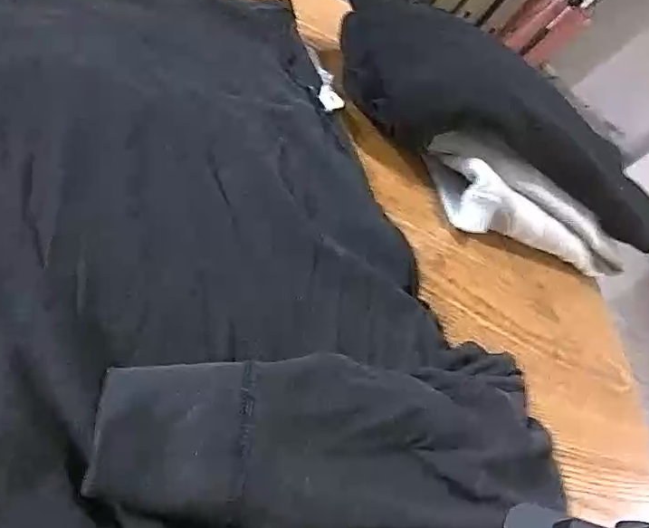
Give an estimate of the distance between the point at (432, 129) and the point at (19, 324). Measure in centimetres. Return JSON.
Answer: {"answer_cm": 30.9}
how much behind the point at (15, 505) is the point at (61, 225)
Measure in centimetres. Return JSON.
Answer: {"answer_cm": 6.6}
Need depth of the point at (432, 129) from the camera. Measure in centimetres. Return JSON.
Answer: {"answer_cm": 39.8}
